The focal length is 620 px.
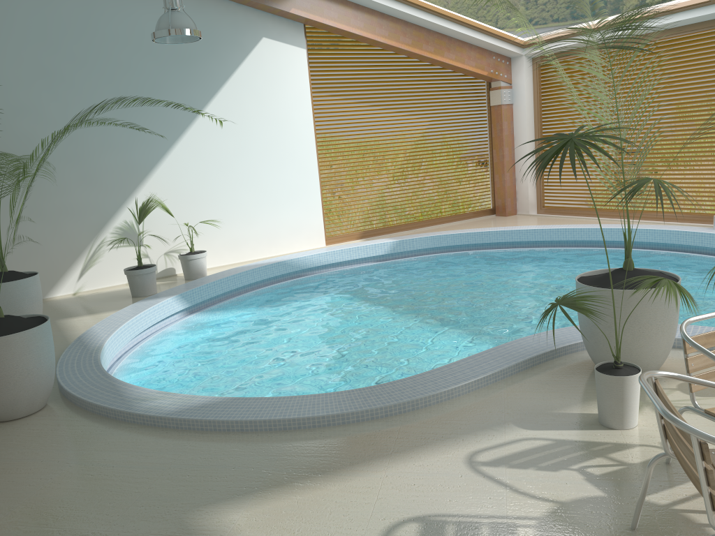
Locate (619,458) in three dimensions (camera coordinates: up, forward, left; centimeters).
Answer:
(-98, 319, -135)

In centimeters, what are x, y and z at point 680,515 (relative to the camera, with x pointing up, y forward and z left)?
(-108, 269, -140)

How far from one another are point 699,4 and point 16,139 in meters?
9.54

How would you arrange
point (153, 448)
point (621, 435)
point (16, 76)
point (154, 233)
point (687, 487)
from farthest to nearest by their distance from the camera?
1. point (154, 233)
2. point (16, 76)
3. point (153, 448)
4. point (621, 435)
5. point (687, 487)

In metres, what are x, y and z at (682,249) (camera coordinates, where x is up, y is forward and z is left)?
(0.27, 9.00, -4.72)

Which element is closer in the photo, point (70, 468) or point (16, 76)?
point (70, 468)

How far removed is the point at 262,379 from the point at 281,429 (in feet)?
5.45

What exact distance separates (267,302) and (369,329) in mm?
2101

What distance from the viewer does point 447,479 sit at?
124 inches

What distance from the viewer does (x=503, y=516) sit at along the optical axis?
2.80m

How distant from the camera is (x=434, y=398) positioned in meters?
4.01

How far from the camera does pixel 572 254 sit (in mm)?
9532

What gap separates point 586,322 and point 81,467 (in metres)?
3.31

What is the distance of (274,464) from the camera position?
3.45 meters

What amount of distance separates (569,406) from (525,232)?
22.1 feet

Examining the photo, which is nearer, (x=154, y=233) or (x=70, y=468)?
(x=70, y=468)

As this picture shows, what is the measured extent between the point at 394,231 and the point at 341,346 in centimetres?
569

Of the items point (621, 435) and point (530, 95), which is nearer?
point (621, 435)

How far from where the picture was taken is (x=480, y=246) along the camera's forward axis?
10552 mm

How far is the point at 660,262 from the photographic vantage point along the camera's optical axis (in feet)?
27.8

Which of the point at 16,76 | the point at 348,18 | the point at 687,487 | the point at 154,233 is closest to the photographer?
the point at 687,487

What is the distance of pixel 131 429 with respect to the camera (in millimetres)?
4067

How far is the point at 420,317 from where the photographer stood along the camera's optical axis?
693 cm
